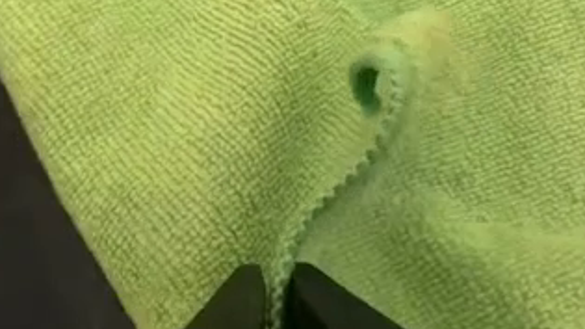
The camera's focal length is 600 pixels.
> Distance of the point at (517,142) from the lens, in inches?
That's 6.0 inches.
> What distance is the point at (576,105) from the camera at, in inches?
6.2 inches from the camera.
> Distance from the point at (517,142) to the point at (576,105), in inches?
About 0.7 inches, straight-line.
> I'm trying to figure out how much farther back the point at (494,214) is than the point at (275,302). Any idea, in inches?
The gap is 1.6 inches.
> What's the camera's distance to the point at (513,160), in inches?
I'd say 5.9 inches.
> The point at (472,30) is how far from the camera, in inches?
Looks like 6.4 inches.
